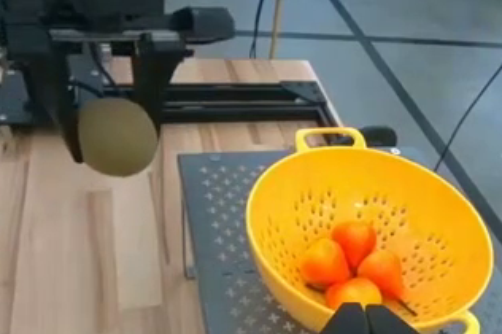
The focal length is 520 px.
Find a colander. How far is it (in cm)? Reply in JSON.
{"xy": [331, 185], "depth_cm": 37.5}
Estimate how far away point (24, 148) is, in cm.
63.3
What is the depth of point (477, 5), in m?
3.857
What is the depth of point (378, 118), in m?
2.499
